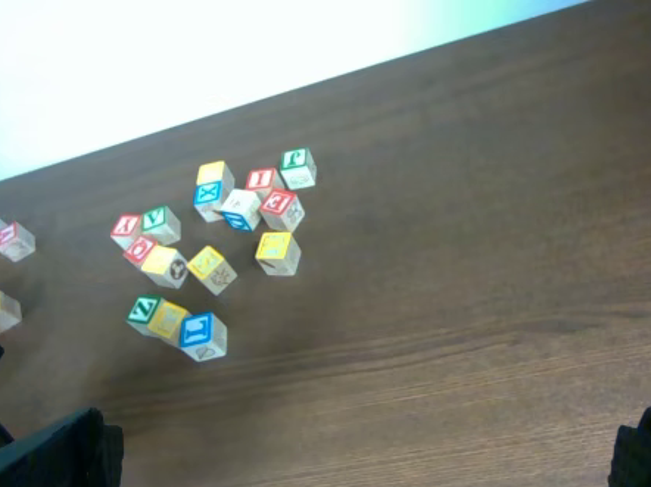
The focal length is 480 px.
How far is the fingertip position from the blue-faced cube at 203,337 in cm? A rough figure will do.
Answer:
34 cm
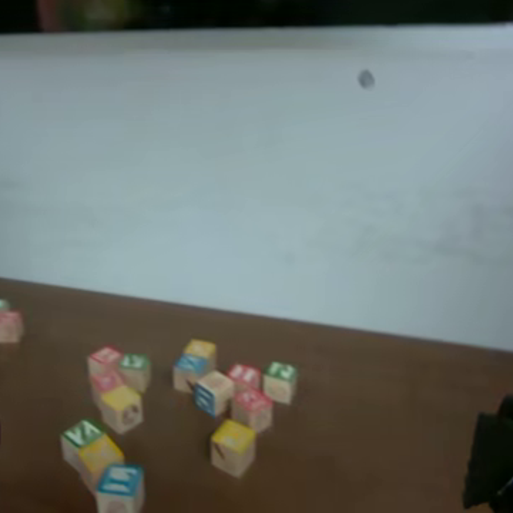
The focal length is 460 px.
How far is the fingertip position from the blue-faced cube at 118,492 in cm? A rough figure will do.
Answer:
32 cm
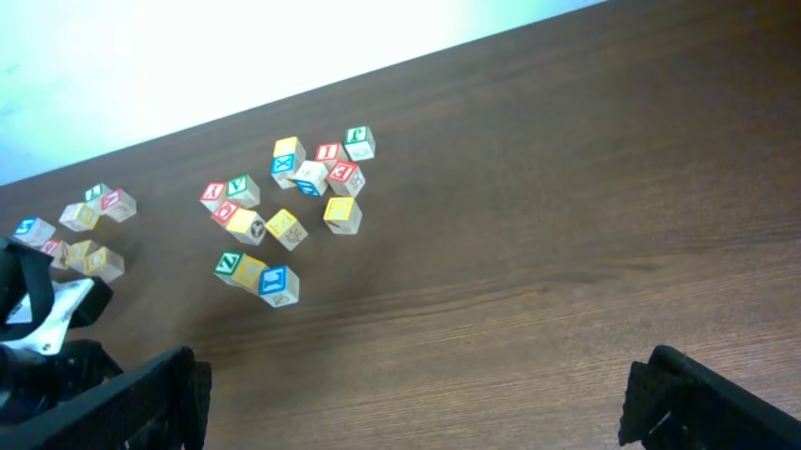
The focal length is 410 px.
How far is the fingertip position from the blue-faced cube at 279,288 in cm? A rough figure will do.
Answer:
34 cm
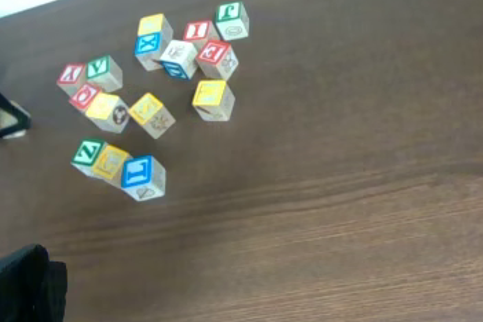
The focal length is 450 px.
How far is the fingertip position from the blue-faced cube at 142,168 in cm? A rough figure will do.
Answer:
35 cm
